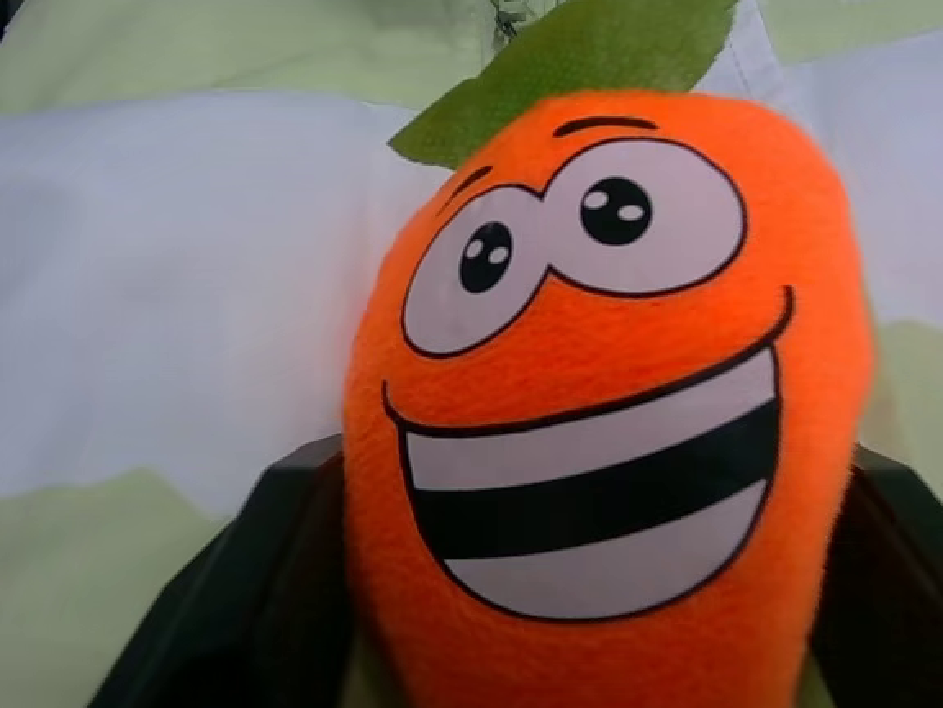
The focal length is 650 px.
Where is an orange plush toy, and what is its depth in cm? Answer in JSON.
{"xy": [613, 363], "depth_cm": 6.7}
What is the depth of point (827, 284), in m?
0.070
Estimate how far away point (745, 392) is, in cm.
6.3
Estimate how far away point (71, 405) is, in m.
0.096
